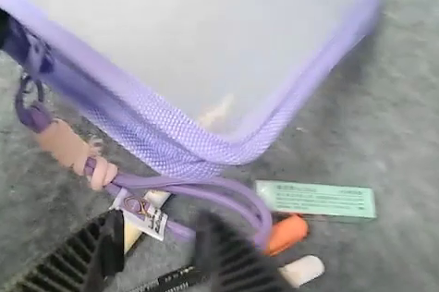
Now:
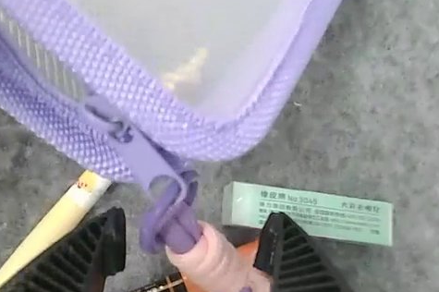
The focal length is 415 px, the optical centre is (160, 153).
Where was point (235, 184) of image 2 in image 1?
[257, 181]
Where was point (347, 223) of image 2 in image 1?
[340, 203]
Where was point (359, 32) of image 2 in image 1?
[342, 75]
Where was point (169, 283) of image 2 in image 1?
hidden
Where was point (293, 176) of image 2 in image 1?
[301, 175]
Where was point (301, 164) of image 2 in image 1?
[307, 168]
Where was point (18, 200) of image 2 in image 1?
[112, 204]
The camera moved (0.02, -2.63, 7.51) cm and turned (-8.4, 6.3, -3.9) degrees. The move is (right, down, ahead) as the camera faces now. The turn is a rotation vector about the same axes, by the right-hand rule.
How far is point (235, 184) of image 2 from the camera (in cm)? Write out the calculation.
Match in image 1: (257, 181)
Lens distortion: small
With the camera's turn undone = (257, 181) rotated by (8.4, -6.3, 3.9) degrees = (210, 125)
Shift in y = 125 - 184 = -59 px
Pixels from centre = 125 - 153 = -28 px
Depth = (focal length * move down - pixels from centre * move ahead) / shift = (415 * (-2.63) - (-28) * 7.51) / (-59) = (-1091.45 - (-210.28)) / (-59) = -881.17 / (-59) = 14.9 cm
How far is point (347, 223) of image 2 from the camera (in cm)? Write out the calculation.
Match in image 1: (340, 203)
Lens distortion: small
With the camera's turn undone = (340, 203) rotated by (8.4, -6.3, 3.9) degrees = (285, 151)
Shift in y = 151 - 223 = -72 px
Pixels from centre = 151 - 153 = -2 px
Depth = (focal length * move down - pixels from centre * move ahead) / shift = (415 * (-2.63) - (-2) * 7.51) / (-72) = (-1091.45 - (-15.02)) / (-72) = -1076.43 / (-72) = 15.0 cm
